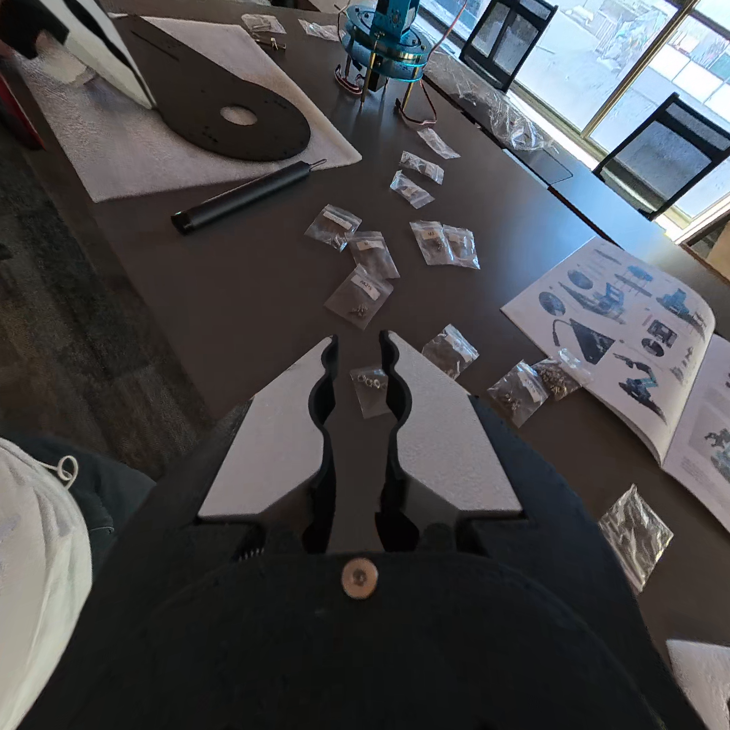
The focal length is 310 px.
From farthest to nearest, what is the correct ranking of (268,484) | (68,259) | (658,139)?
(658,139)
(68,259)
(268,484)

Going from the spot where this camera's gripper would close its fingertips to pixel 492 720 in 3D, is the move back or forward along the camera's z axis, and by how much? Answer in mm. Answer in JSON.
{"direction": "back", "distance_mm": 116}

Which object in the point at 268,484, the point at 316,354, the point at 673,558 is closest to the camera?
the point at 268,484

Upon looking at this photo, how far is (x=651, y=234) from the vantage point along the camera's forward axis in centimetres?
52.4

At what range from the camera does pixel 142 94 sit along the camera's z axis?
0.965 feet

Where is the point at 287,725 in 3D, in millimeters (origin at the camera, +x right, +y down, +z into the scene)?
(-9, 44, 37)

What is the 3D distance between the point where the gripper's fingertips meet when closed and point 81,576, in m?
0.315

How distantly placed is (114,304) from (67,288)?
185 millimetres

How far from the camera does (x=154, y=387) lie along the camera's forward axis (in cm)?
118.2

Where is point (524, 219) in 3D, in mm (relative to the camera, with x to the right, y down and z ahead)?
(222, -202, 427)

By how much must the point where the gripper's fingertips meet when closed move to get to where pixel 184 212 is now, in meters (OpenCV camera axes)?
(-0.145, -0.111, 0.097)

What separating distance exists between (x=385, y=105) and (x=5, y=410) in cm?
145.6

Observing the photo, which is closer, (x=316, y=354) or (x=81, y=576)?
(x=316, y=354)

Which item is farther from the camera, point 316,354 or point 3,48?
point 3,48

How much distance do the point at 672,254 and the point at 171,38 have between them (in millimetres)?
796

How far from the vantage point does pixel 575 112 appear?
9.012 ft

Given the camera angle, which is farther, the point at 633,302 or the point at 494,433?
the point at 633,302

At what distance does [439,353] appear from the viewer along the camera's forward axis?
27.4 centimetres

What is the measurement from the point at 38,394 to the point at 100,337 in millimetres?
273

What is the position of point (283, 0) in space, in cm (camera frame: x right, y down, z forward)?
(-56.5, -251.2, 211.4)

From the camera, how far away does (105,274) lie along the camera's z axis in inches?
52.26

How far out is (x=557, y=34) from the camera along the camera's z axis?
2.604 metres

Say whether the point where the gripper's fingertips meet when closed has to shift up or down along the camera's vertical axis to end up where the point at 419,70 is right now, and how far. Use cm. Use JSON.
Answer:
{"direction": "up", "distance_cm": 39.4}

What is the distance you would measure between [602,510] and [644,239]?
496 millimetres

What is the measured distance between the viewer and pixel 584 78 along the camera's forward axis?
2.603 meters

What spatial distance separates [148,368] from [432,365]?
1.405 metres

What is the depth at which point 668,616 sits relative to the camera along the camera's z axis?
0.221 meters
